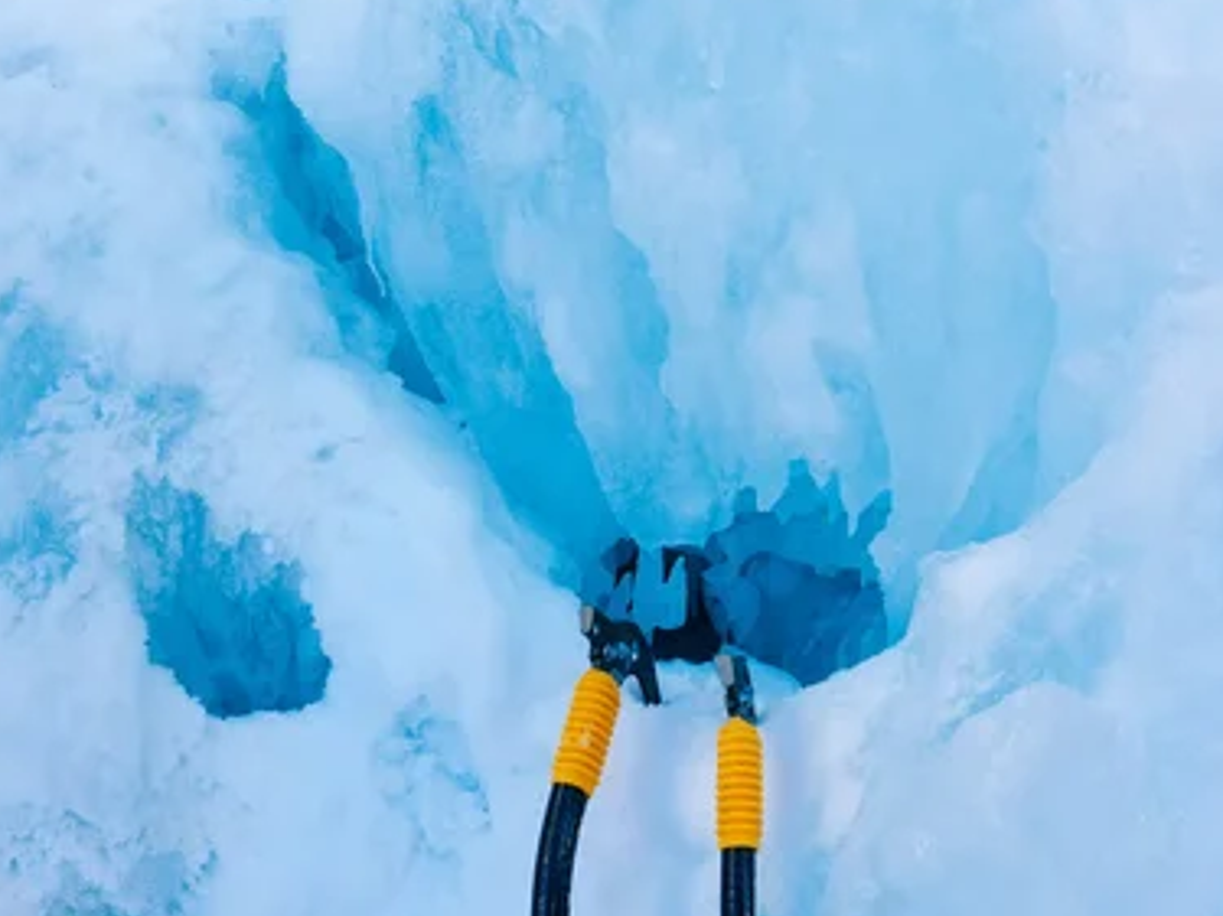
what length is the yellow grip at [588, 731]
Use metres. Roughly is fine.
0.1 m
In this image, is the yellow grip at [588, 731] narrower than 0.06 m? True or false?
true
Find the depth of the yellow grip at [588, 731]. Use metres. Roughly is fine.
2.0 m
